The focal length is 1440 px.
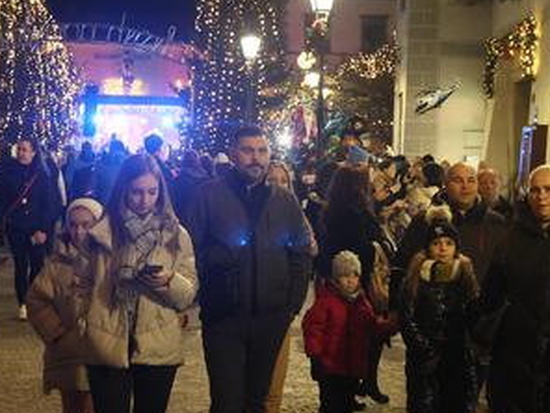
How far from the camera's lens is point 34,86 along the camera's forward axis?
64.5 metres

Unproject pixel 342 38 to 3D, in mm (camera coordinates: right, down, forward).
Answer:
(2942, -7317, 62645)

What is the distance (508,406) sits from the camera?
7.03 metres

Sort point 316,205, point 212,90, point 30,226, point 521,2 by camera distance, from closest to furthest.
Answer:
point 30,226
point 316,205
point 521,2
point 212,90

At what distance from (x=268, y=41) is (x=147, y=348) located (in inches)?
1853

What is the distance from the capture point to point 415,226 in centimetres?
908

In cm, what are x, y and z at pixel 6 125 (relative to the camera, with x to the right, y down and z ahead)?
(-1175, -354, 6247)

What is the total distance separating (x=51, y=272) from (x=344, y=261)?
88.2 inches

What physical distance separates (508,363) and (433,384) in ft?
3.31

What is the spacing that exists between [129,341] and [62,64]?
6805 centimetres

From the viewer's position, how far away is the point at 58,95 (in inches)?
2768

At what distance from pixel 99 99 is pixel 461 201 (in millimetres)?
30035

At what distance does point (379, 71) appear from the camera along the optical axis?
4862 centimetres

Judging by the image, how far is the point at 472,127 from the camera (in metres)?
32.4

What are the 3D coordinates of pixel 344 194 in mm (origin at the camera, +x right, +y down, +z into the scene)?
(530, -93, 11028)

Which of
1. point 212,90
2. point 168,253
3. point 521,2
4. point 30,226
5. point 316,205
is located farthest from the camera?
point 212,90

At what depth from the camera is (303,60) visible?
125ft

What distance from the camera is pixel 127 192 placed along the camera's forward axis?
6.72 m

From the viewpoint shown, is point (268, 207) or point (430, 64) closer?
point (268, 207)

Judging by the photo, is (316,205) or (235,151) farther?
(316,205)

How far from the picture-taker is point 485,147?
3111 centimetres

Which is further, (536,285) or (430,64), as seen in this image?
(430,64)

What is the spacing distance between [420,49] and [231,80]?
18988 mm
